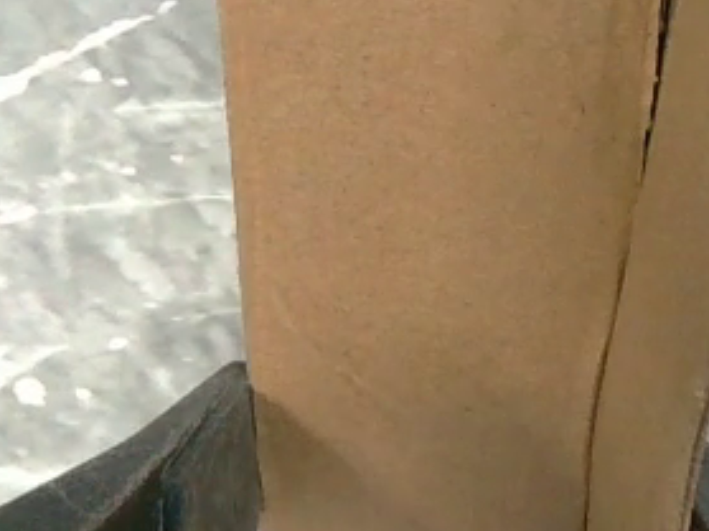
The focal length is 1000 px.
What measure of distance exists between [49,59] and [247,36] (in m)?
0.221

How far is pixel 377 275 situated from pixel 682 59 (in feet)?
0.150

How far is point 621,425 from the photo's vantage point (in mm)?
107

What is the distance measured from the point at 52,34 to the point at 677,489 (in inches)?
10.74

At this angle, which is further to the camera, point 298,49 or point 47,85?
point 47,85

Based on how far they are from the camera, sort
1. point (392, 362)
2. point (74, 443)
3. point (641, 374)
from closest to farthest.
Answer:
1. point (641, 374)
2. point (392, 362)
3. point (74, 443)

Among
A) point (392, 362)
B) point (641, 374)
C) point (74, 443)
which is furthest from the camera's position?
point (74, 443)

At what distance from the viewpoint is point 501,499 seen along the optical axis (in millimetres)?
129

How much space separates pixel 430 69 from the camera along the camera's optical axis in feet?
0.346

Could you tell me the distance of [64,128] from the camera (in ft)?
1.026

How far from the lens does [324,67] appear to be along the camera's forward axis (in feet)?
0.358

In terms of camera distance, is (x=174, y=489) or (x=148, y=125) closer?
(x=174, y=489)

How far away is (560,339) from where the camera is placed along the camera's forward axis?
11.5 cm

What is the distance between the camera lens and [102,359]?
1.017ft

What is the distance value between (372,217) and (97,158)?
21.3 cm

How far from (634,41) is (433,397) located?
0.051 meters

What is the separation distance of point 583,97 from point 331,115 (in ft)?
0.092

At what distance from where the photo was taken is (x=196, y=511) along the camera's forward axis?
0.109 meters

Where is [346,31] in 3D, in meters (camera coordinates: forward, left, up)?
(0.107, 0.001, 0.025)

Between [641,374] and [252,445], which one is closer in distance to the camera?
[641,374]

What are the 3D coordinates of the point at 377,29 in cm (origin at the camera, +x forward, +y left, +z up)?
(10.5, -0.3, 2.5)

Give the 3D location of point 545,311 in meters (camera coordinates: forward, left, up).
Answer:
(0.114, -0.022, -0.005)

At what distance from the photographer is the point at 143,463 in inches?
4.14
